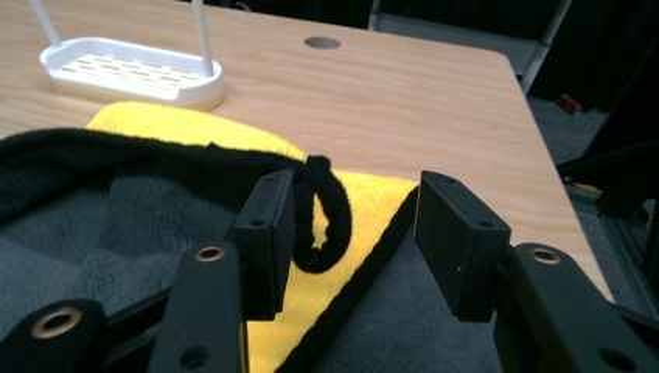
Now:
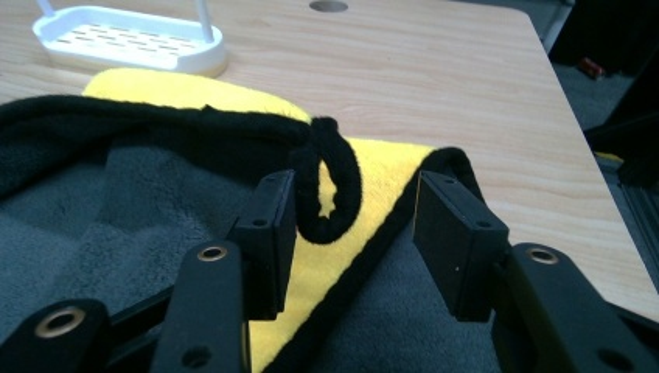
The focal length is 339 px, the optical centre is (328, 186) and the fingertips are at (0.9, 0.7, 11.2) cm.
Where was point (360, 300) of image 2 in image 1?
[348, 326]
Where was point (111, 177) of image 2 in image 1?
[113, 205]
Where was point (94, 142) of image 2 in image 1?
[97, 170]
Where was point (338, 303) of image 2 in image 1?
[327, 329]
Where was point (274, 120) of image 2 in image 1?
[273, 158]
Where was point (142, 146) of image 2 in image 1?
[146, 176]
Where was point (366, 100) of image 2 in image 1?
[355, 134]
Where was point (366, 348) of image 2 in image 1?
out of view
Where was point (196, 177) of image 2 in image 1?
[196, 207]
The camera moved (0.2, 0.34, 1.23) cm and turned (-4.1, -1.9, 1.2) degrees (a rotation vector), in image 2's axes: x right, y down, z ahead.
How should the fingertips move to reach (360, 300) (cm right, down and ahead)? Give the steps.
Same point in image 1: (348, 326)
Lens distortion: small
Without the rotation = (348, 326) rotated by (4.1, 1.9, -1.2) degrees = (361, 298)
Disparity in y = 298 - 300 = -2 px, too small to triangulate
Depth ≈ 14.9 cm
Right of the camera = (x - centre x) × depth / focal length = (360 - 328) × 14.9 / 339 = 1.4 cm
Down from the camera = (y - centre y) × depth / focal length = (300 - 186) × 14.9 / 339 = 5.0 cm
Offset = (right, down, depth) - fingertips = (1.4, 5.0, 14.9) - (0.9, 0.7, 11.2) = (0.5, 4.3, 3.7) cm
Would the fingertips close on that exact spot? no
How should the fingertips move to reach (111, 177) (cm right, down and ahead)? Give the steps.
Same point in image 1: (113, 205)
Lens distortion: small
Without the rotation = (113, 205) rotated by (4.1, 1.9, -1.2) degrees = (129, 185)
Disparity in x = 129 - 111 = 18 px
Pixels from centre = 129 - 328 = -199 px
Depth = (focal length × move right - pixels from centre × move ahead) / disparity = (339 × 0.2 - (-199) × 1.23) / 18 = (67.8 - (-244.77)) / 18 = 312.57 / 18 = 17.4 cm
Right of the camera ≈ -11.3 cm
Down from the camera ≈ -0.4 cm
Offset = (right, down, depth) - fingertips = (-11.3, -0.4, 17.4) - (0.9, 0.7, 11.2) = (-12.2, -1.1, 6.2) cm
Would the fingertips close on that exact spot? no
